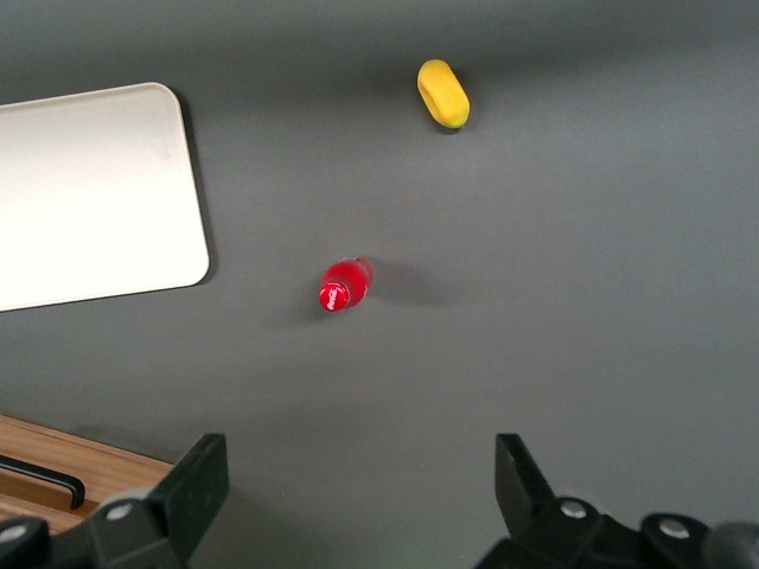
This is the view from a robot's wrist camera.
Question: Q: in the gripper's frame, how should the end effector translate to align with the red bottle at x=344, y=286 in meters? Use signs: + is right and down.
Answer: (-0.033, -0.012)

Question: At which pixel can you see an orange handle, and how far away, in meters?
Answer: not in view

